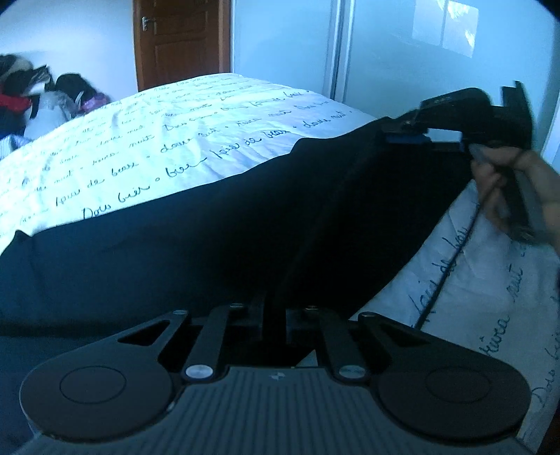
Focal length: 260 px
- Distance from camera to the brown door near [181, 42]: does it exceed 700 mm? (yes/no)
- yes
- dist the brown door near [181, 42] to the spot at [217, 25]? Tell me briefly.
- I get 377 mm.
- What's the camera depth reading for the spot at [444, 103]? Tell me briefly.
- The depth is 172 mm.
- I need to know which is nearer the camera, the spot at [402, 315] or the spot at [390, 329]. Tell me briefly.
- The spot at [390, 329], by the look of it.
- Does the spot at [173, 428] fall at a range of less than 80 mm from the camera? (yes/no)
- yes
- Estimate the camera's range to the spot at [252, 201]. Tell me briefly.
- The camera is 204 mm from the spot at [252, 201].
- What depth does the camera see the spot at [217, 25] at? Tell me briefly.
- About 1787 mm.
